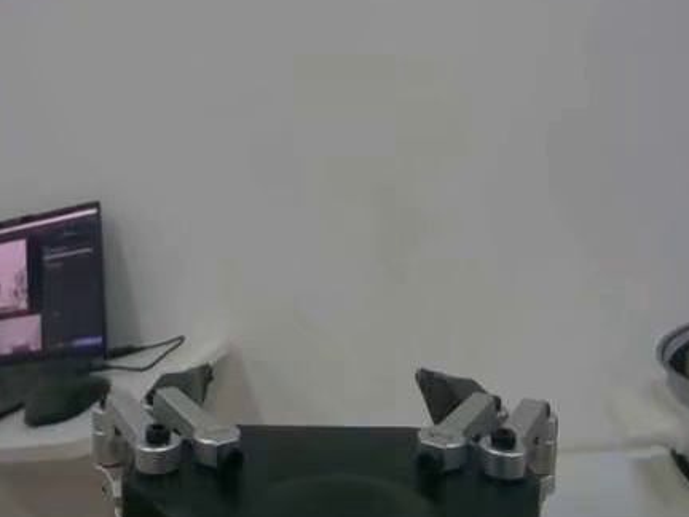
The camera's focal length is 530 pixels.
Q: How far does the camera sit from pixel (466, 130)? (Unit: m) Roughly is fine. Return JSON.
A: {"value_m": 0.72}
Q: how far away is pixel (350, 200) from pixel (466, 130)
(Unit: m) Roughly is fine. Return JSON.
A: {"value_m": 0.18}
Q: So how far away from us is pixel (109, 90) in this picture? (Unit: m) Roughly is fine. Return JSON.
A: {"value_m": 0.83}
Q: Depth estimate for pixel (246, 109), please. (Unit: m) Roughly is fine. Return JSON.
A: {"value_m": 0.79}
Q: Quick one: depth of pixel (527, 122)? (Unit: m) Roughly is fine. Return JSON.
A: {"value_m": 0.71}
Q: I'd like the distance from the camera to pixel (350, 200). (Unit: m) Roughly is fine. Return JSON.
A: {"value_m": 0.76}
